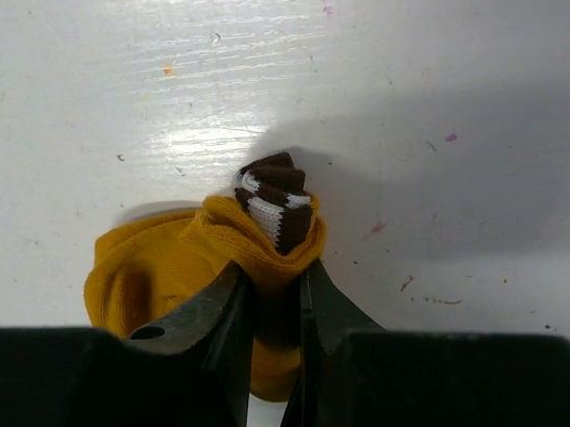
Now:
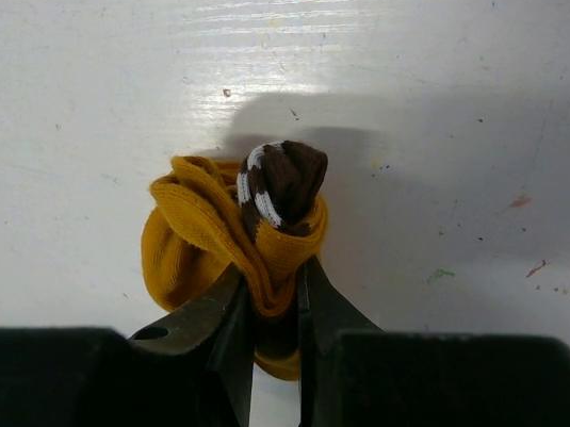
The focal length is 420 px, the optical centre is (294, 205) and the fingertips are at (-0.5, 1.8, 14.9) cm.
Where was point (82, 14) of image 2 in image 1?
out of view
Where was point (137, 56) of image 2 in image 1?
[39, 132]
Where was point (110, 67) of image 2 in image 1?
[16, 143]
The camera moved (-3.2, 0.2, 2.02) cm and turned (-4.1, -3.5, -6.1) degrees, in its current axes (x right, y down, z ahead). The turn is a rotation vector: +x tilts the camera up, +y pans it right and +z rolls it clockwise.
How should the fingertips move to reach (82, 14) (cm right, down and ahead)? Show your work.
Match in image 1: out of view, so can't triangulate
Depth by eye ≈ 14.9 cm
Right of the camera = (x − centre x) × depth ÷ focal length = (82 − 294) × 14.9 ÷ 420 = -7.5 cm
Down from the camera = (y − centre y) × depth ÷ focal length = (14 − 205) × 14.9 ÷ 420 = -6.8 cm
From the fingertips = (right, down, depth) − fingertips = (-7.5, -6.8, 14.9) − (-0.5, 1.8, 14.9) = (-7.0, -8.6, 0.0) cm
Would the fingertips close on that exact spot? no
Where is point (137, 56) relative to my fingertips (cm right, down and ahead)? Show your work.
Match in image 1: (39, 132)
Lens distortion: small
Without the rotation = (39, 132) rotated by (4.1, 3.5, 6.1) degrees = (79, 79)
Disparity in x = 79 − 137 = -58 px
Pixels from centre = 79 − 294 = -215 px
Depth = (focal length × move right − pixels from centre × move ahead) ÷ disparity = (420 × (-3.2) − (-215) × 2.02) ÷ (-58) = (-1344 − (-434.3)) ÷ (-58) = -909.7 ÷ (-58) = 15.7 cm
Right of the camera = (x − centre x) × depth ÷ focal length = (137 − 294) × 15.7 ÷ 420 = -5.9 cm
Down from the camera = (y − centre y) × depth ÷ focal length = (56 − 205) × 15.7 ÷ 420 = -5.6 cm
From the fingertips = (right, down, depth) − fingertips = (-5.9, -5.6, 15.7) − (-0.5, 1.8, 14.9) = (-5.4, -7.4, 0.8) cm
Would the fingertips close on that exact spot? no
